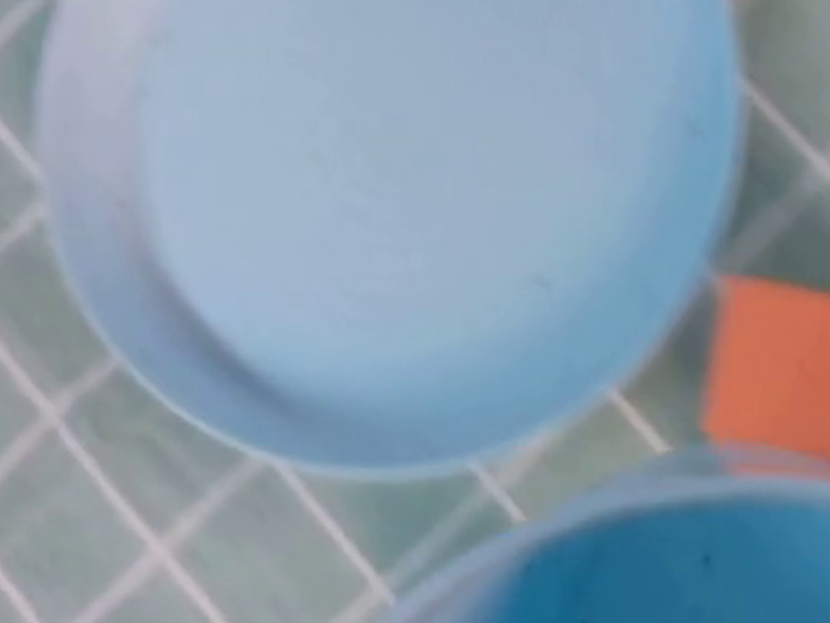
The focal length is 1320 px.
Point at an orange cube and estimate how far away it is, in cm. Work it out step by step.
Location: (793, 368)
Edge pixels: (774, 447), (806, 286)
Apparent size = √((806 - 774)² + (447 - 286)²) = 164 px
Physical size ≈ 4.1 cm
Distance = focal length · physical size / apparent size = 1320 · 4.1 / 164 = 33.0 cm
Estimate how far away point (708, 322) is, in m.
0.36
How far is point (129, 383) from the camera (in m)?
0.38
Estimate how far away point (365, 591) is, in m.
0.36
